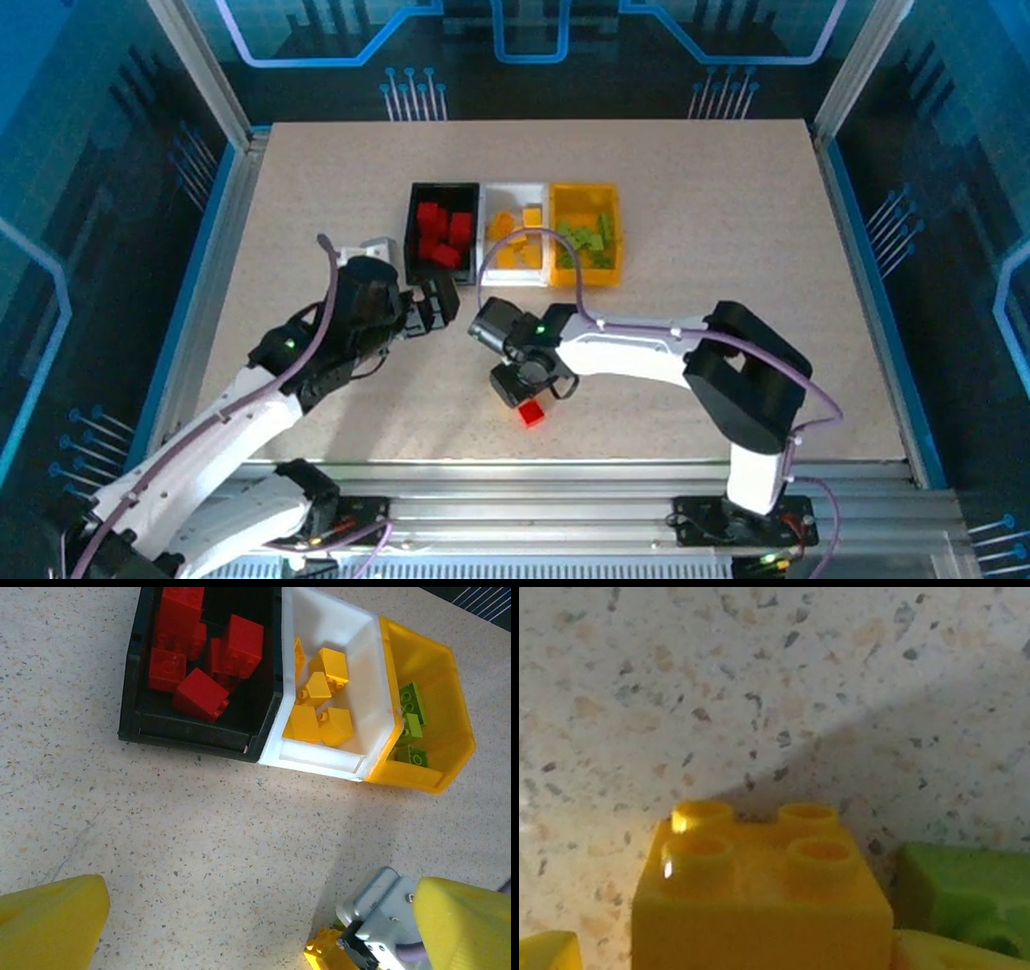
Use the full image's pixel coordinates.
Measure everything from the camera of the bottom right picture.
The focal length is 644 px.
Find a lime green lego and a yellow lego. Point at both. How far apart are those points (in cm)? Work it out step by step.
Lime green lego: pixel (1020, 911), depth: about 8.9 cm
Yellow lego: pixel (760, 957), depth: about 7.8 cm
Gap across the image: about 3.7 cm
Depth gap = 8.9 - 7.8 = 1.1 cm
Straight-line distance = sqrt(gap across the image^2 + depth gap^2) = sqrt(3.7^2 + 1.1^2) = 3.9 cm
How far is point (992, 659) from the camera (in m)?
0.102
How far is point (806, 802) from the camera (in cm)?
10.6
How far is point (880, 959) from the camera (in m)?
0.078
